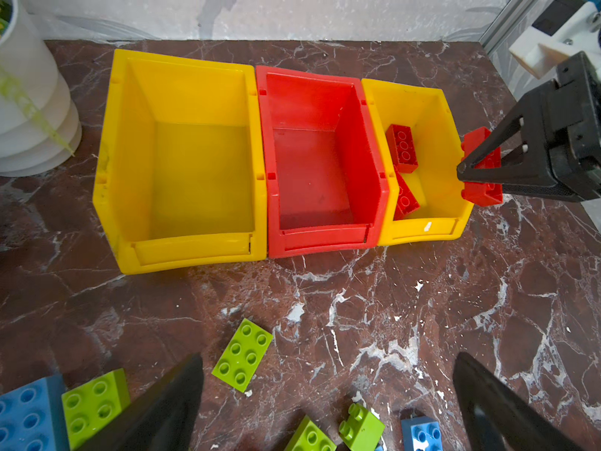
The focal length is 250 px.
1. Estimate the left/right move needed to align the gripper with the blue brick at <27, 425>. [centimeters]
Close to 20.9 cm to the left.
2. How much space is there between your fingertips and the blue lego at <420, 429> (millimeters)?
Looks like 218 mm.
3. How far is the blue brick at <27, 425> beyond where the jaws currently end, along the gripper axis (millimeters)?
Roughly 40 mm ahead of the tips.
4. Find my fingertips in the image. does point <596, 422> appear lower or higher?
Point <596, 422> is lower in the image.
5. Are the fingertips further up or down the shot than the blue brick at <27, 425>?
The fingertips are further up in the shot.
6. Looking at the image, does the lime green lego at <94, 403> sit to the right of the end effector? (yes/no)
No
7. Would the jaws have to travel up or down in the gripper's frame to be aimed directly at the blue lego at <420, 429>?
It's down.
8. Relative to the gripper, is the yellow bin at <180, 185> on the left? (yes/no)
Yes
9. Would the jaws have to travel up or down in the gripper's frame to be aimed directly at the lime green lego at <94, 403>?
Move down.
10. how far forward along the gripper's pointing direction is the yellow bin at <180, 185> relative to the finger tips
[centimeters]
20.4 cm forward.
